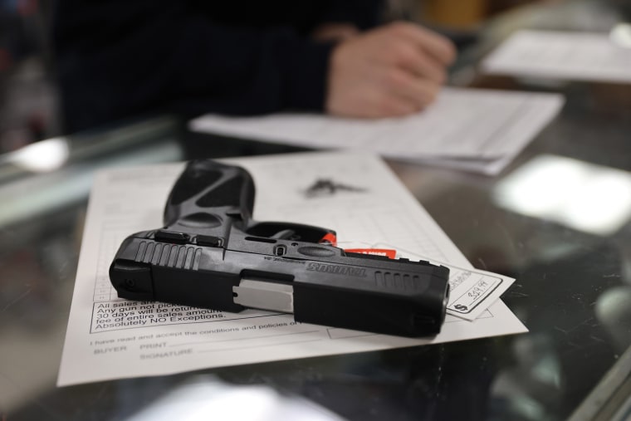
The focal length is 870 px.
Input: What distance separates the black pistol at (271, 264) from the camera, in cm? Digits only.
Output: 45
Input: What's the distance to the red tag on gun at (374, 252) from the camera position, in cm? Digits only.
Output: 51
